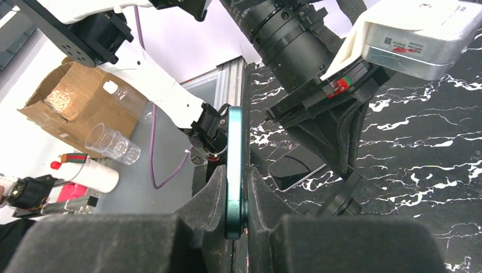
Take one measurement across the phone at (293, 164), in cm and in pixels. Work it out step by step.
Actual size: about 7.0 cm
Edge pixels: (286, 153), (304, 180)
Size in pixels = sqrt((304 - 286)^2 + (180 - 153)^2) = 32 px
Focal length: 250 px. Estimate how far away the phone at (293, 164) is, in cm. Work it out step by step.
Distance from the camera = focal length * actual size / size in pixels = 250 * 7.0 / 32 = 54.7 cm
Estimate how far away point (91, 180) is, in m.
0.715
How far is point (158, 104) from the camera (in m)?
0.470
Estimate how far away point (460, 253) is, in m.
0.333
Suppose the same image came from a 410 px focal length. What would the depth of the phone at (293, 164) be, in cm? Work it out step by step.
Distance from the camera = focal length * actual size / size in pixels = 410 * 7.0 / 32 = 89.7 cm
